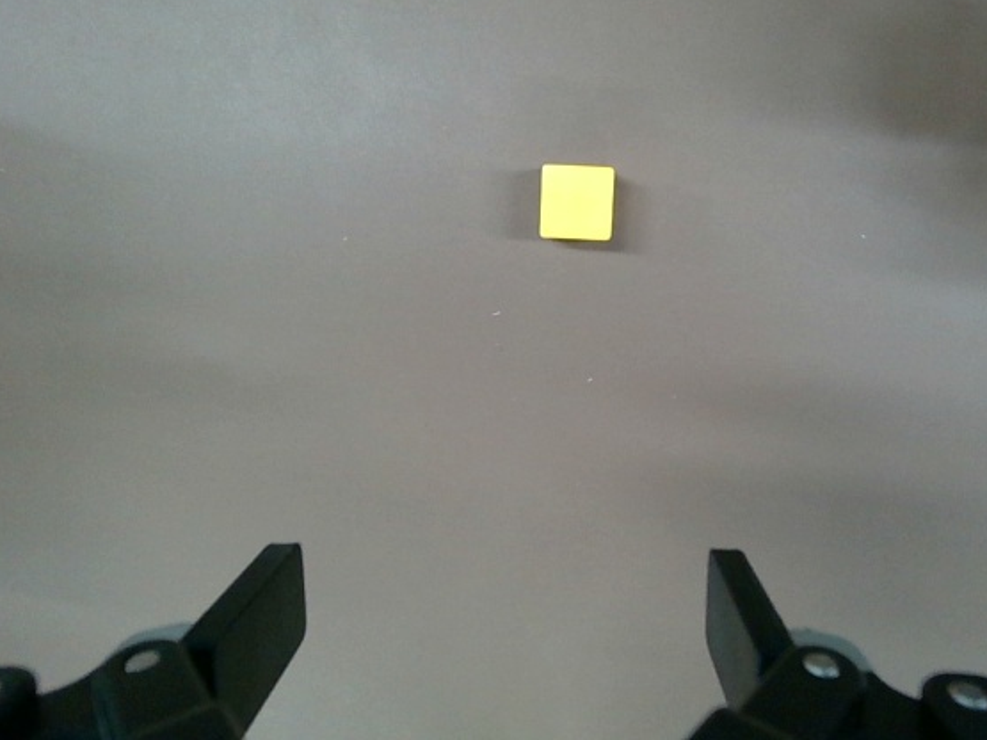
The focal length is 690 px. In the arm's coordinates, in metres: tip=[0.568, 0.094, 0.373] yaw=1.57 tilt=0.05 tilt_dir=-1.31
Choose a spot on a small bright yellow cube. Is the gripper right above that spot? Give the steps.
Small bright yellow cube: at (578, 193)
Going straight down, the gripper lands at: (564, 330)
Offset right in the image ≈ 0.013 m
Offset up in the image ≈ 0.102 m
Image right, in the arm's axes = (cos(yaw), sin(yaw)) = (cos(1.57), sin(1.57)) = (0.001, 1.000)
Image up, in the arm's axes = (-sin(yaw), cos(yaw)) = (-1.000, 0.001)
Move = offset right × image right + offset up × image up = 0.013 × (0.001, 1.000) + 0.102 × (-1.000, 0.001) = (-0.102, 0.013) m
Target = tip + move = (0.568, 0.094) + (-0.102, 0.013) = (0.466, 0.107) m
Distance to move = √((-0.102)² + 0.013²) = 0.103 m
Lined up (within 0.02 m)? 0.103 ≥ 0.02, so no
